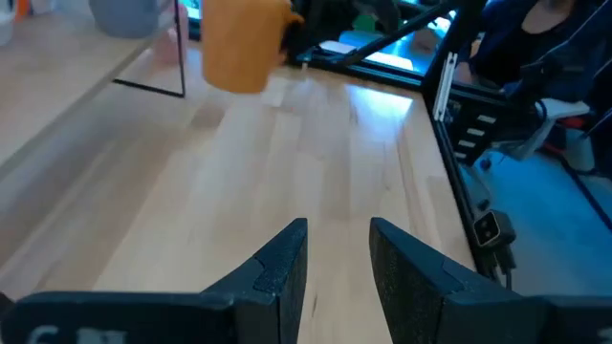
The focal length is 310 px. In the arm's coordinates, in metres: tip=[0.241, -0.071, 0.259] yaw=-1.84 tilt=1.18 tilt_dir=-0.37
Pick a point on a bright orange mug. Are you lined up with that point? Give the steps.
Bright orange mug: pixel (245, 24)
Going straight down, the gripper lands: below the picture
Error right in the picture ≈ -0.067 m
Error up in the picture ≈ 0.240 m
Picture right, in the arm's axes = (cos(yaw), sin(yaw)) = (cos(-1.84), sin(-1.84)) = (-0.266, -0.964)
Picture up, in the arm's axes = (-sin(yaw), cos(yaw)) = (0.964, -0.266)
Move = error right * picture right + error up * picture up = -0.067 * (-0.266, -0.964) + 0.240 * (0.964, -0.266) = (0.249, 0.001) m
Target = tip + move = (0.241, -0.071) + (0.249, 0.001) = (0.490, -0.070) m
Length of the move = sqrt(0.249^2 + 0.001^2) = 0.249 m
Lined up (within 0.02 m)? 0.249 >= 0.02, so no
